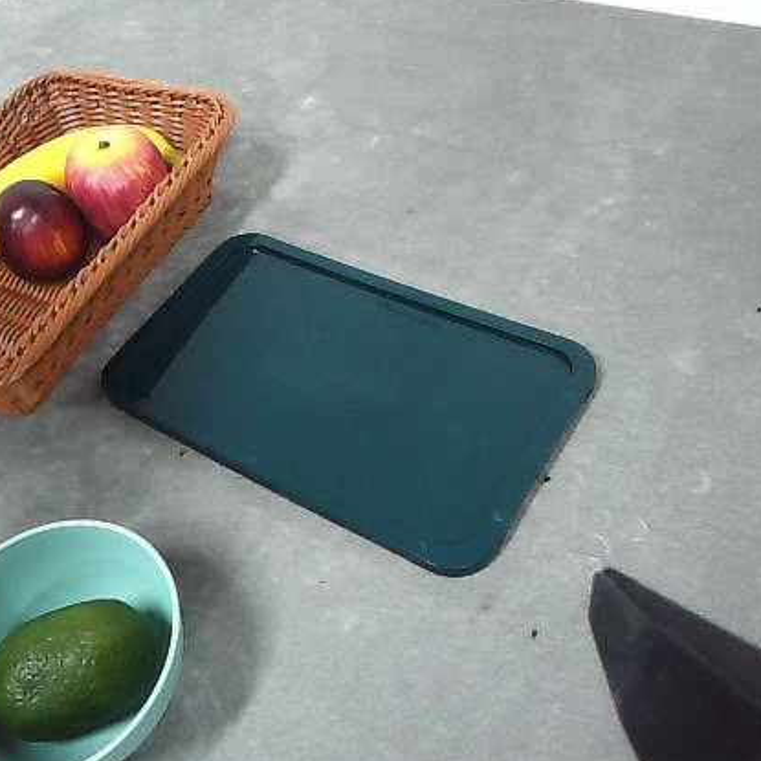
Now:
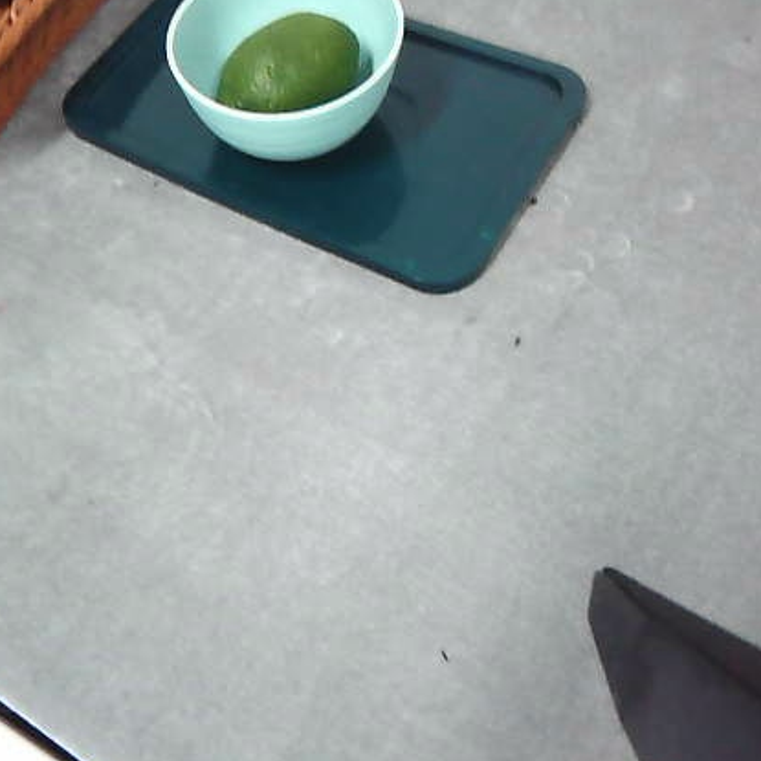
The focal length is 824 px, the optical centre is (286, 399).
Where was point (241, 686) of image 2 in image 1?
out of view
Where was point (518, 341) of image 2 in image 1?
[534, 634]
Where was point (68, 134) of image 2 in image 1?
[105, 402]
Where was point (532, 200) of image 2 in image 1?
[546, 478]
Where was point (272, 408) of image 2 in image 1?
[282, 701]
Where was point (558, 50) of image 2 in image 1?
[569, 321]
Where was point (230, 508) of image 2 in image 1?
out of view
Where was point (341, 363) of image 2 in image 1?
[354, 653]
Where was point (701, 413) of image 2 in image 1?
hidden
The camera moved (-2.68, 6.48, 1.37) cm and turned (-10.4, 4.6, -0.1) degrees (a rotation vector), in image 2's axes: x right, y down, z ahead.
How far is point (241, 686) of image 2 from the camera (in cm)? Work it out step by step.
In image 1: out of view, so can't triangulate
Depth ~ 33.1 cm
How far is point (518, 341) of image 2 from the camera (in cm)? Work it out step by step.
In image 1: (534, 634)
Lens distortion: small
Corrected for the turn = (534, 634) rotated by (10.4, -4.6, 0.1) degrees = (456, 476)
Shift in y = 476 - 341 = 135 px
Pixels from centre = 476 - 399 = 77 px
Depth = (focal length * move down - pixels from centre * move ahead) / shift = (824 * 6.48 - 77 * 1.37) / 135 = (5339.52 - 105.49) / 135 = 5234.03 / 135 = 38.8 cm
